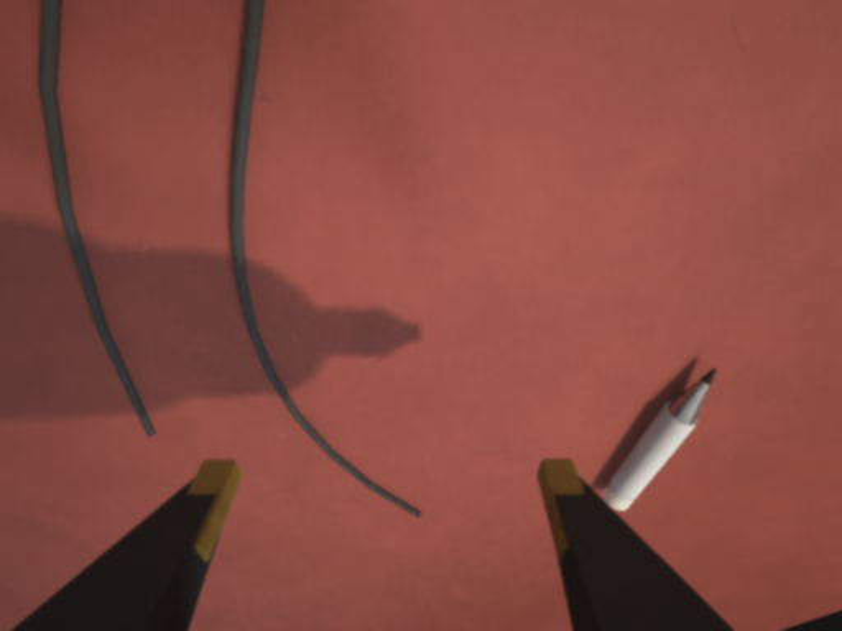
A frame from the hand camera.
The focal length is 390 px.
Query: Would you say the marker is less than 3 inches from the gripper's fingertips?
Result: No.
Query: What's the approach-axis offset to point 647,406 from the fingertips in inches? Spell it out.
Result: Two inches.
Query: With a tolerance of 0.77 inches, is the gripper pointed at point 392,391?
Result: No.
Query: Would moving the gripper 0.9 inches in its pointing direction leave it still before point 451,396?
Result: Yes.
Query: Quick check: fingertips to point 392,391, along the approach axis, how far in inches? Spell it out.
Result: Two inches.
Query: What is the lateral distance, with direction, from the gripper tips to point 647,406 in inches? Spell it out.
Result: Four inches to the right.
